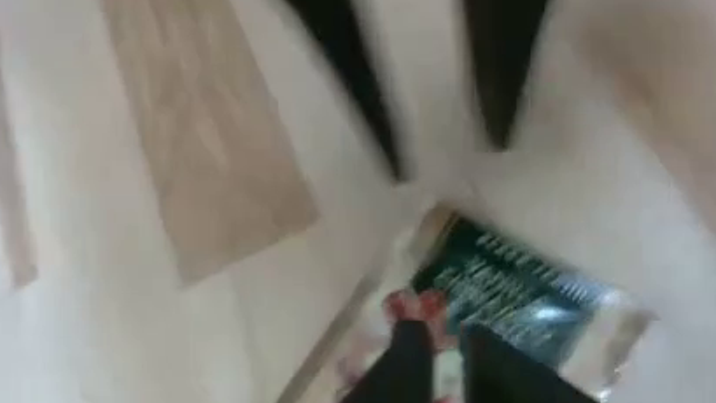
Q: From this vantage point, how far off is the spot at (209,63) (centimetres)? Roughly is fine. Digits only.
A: 20
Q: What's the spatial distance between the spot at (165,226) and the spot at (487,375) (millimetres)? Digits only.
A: 124
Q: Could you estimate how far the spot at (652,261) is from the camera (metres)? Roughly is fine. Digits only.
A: 0.14
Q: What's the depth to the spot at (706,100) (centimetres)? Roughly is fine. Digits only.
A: 15
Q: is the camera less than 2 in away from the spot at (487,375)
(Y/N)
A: N.
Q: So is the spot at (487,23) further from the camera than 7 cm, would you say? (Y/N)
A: Y.
